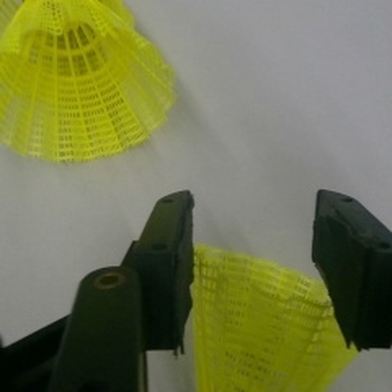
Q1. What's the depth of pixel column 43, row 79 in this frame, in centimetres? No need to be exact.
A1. 15 centimetres

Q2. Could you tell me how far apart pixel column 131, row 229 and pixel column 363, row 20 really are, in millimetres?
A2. 163 millimetres

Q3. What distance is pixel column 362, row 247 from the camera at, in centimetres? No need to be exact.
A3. 7 centimetres

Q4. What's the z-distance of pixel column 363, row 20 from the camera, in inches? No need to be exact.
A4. 7 inches

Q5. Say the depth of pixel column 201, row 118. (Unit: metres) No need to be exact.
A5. 0.16 metres

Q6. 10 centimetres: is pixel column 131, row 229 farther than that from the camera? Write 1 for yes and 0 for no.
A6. 1

